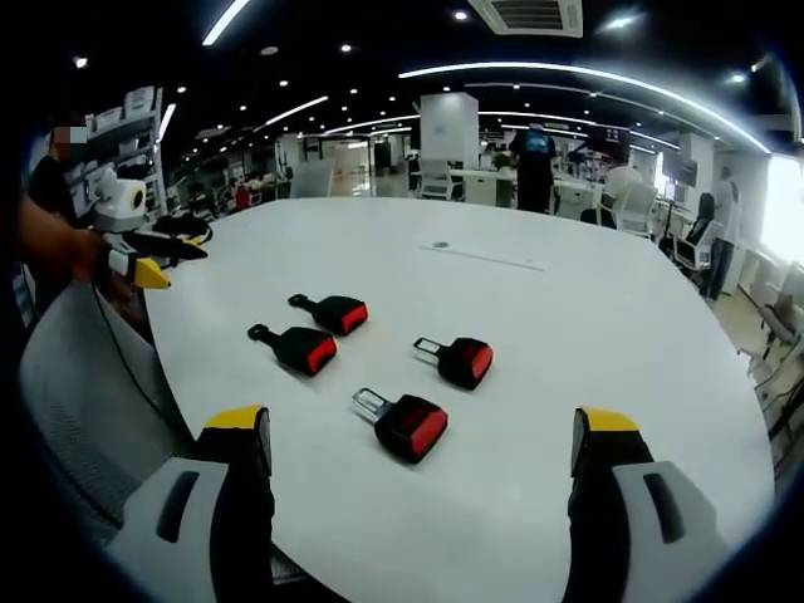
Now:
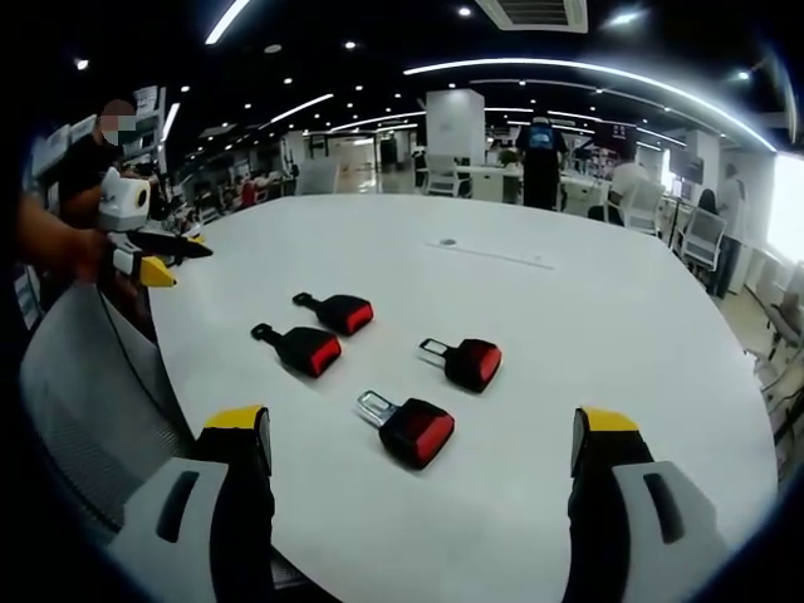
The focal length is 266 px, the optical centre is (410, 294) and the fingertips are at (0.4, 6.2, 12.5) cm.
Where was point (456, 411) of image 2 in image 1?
[450, 407]
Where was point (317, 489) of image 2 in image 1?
[315, 485]
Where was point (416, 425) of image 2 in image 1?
[411, 420]
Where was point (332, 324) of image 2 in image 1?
[327, 324]
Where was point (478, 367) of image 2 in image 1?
[470, 365]
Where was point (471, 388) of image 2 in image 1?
[464, 386]
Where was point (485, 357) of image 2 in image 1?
[477, 355]
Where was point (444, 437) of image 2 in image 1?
[438, 432]
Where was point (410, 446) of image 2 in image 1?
[405, 441]
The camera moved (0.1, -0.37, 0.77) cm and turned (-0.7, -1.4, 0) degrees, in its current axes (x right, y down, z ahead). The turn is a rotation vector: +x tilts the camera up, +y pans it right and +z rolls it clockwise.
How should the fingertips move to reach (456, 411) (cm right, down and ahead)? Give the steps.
Match in image 1: (450, 407)
Lens distortion: small
With the camera's turn undone = (450, 407) rotated by (0.7, 1.4, 0) degrees = (456, 404)
Shift in y = 404 - 411 = -7 px, too small to triangulate
Depth by eye ≈ 24.1 cm
Right of the camera ≈ 4.5 cm
Down from the camera ≈ 11.5 cm
Offset = (right, down, depth) - fingertips = (4.5, 11.5, 24.1) - (0.4, 6.2, 12.5) = (4.1, 5.3, 11.6) cm
Between the fingers? no
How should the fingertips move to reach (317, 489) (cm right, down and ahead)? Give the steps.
Match in image 1: (315, 485)
Lens distortion: too large to triangulate
Depth by eye ≈ 16.9 cm
Right of the camera ≈ -7.8 cm
Down from the camera ≈ 16.4 cm
Offset = (right, down, depth) - fingertips = (-7.8, 16.4, 16.9) - (0.4, 6.2, 12.5) = (-8.2, 10.2, 4.4) cm
Between the fingers? no
